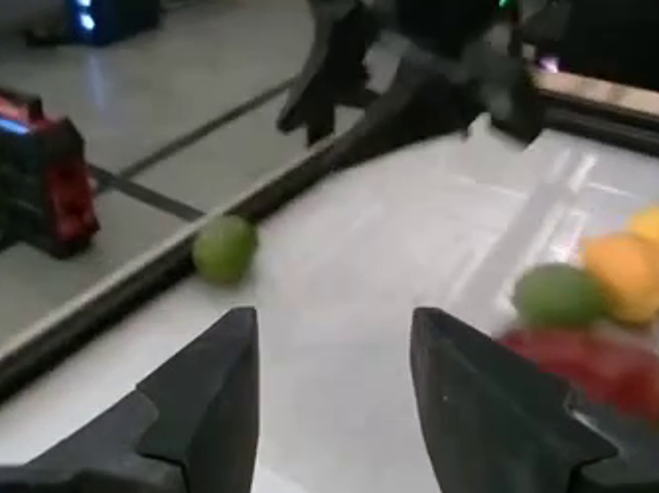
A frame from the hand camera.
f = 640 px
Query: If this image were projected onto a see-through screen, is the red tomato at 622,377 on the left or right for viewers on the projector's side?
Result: right
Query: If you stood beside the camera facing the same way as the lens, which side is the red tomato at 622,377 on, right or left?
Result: right
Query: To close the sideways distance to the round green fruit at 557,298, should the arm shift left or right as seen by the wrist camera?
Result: right
